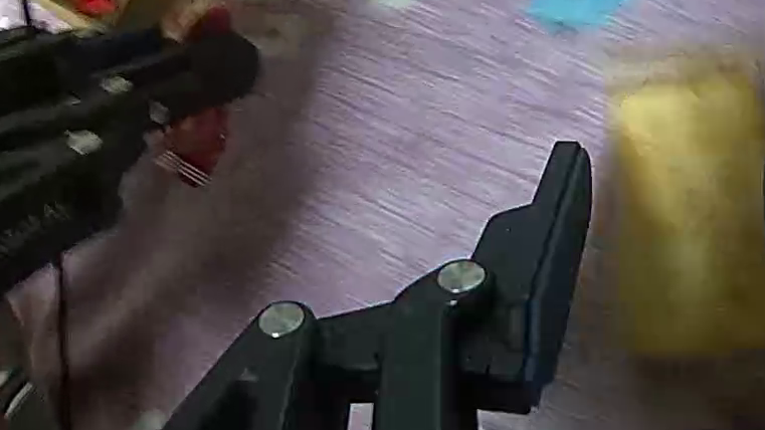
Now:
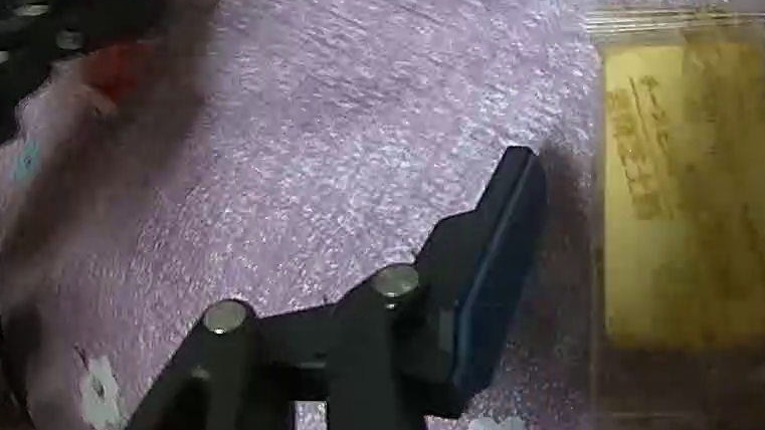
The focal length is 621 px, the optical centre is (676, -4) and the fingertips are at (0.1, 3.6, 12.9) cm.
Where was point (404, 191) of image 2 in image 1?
[438, 236]
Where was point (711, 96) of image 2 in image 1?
[710, 130]
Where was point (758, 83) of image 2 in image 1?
[751, 114]
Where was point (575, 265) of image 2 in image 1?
[604, 288]
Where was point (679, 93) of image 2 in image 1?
[681, 129]
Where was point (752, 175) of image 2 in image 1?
[751, 199]
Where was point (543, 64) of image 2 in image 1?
[555, 112]
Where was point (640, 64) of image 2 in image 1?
[645, 105]
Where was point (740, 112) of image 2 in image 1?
[737, 141]
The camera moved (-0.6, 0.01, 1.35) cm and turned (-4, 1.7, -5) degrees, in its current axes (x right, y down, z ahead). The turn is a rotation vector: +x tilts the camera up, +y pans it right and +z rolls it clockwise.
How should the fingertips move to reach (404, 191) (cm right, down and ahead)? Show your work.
In image 1: (438, 236)
Lens distortion: too large to triangulate
Depth ≈ 12.8 cm
Right of the camera ≈ -6.3 cm
Down from the camera ≈ 4.5 cm
Offset = (right, down, depth) - fingertips = (-6.3, 4.5, 12.8) - (0.1, 3.6, 12.9) = (-6.4, 0.9, -0.1) cm
Would closing now pinch that exact spot? no
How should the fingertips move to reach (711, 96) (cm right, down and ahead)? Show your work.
In image 1: (710, 130)
Lens distortion: small
With the camera's turn undone = (710, 130) rotated by (4, -1.7, 5) degrees = (681, 87)
Disparity in x = 681 - 711 = -30 px
Pixels from centre = 681 - 676 = 5 px
Depth = (focal length · move right - pixels from centre · move ahead) / disparity = (621 · (-0.6) - 5 · 1.35) / (-30) = (-372.6 - 6.75) / (-30) = -379.35 / (-30) = 12.6 cm
Right of the camera = (x - centre x) · depth / focal length = (711 - 676) · 12.6 / 621 = 0.7 cm
Down from the camera = (y - centre y) · depth / focal length = (96 - (-4)) · 12.6 / 621 = 2.0 cm
Offset = (right, down, depth) - fingertips = (0.7, 2.0, 12.6) - (0.1, 3.6, 12.9) = (0.6, -1.6, -0.3) cm
Would closing now pinch that exact spot? maybe
